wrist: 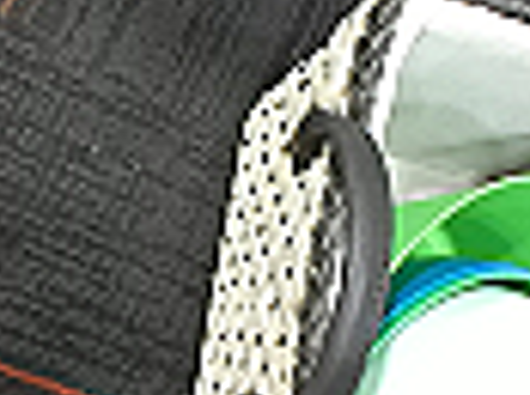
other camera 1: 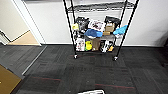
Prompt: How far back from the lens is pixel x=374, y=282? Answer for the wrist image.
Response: ~15.5 cm.

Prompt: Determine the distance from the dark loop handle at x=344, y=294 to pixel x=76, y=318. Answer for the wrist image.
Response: ~22.2 cm.

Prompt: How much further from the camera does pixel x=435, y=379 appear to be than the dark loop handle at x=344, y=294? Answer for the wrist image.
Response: ~8.5 cm.

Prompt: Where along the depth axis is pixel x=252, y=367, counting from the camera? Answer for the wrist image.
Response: ~25.1 cm.

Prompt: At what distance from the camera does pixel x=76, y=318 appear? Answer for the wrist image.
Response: ~32.5 cm.

